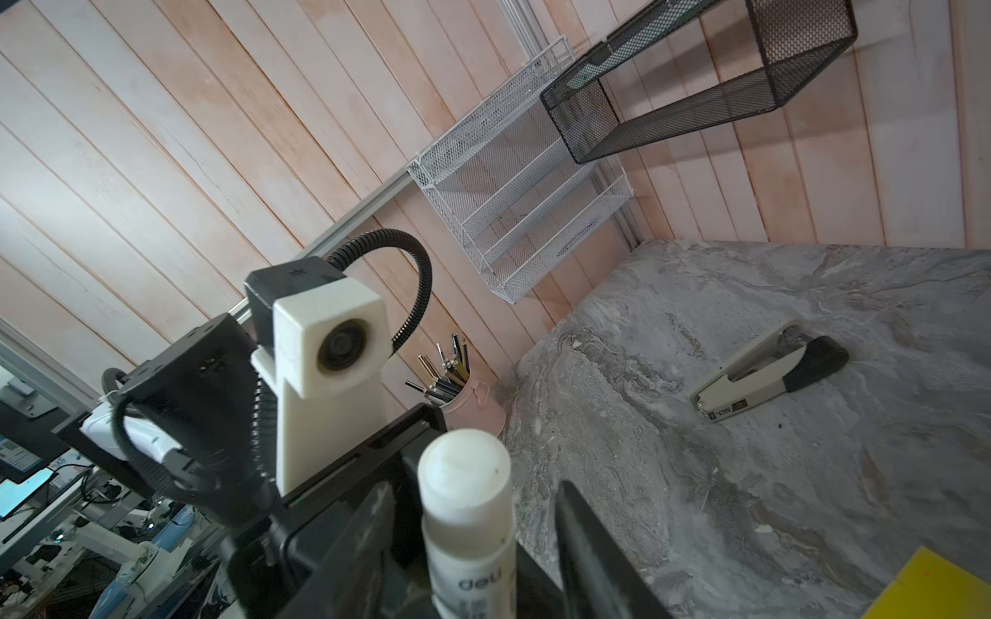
Query: If the camera were level and pointing due south, would the stapler be toward the east or west?
Result: West
Query: If the photo were mistakenly rotated 180 degrees and then flipped top-to-bottom, which side of centre would the stapler be on, left or right?
Result: Left
